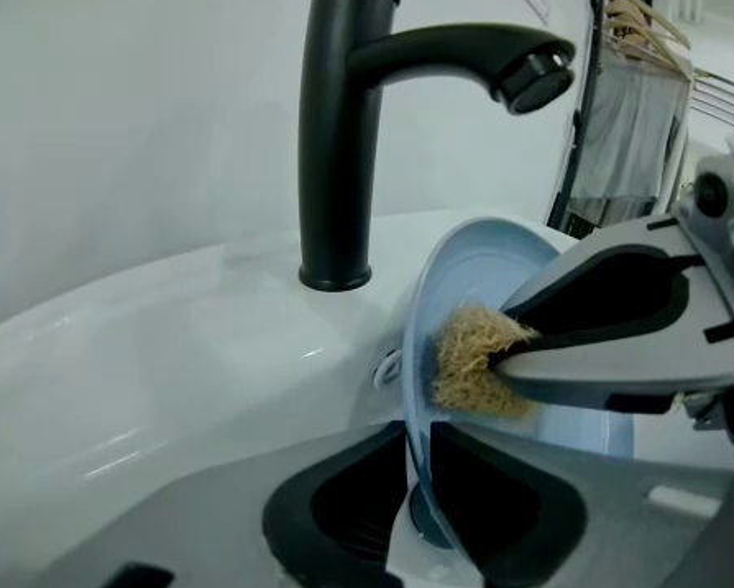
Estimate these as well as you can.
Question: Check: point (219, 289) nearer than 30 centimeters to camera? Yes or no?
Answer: Yes

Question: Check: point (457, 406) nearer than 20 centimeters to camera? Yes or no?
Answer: Yes

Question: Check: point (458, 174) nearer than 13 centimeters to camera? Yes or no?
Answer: No

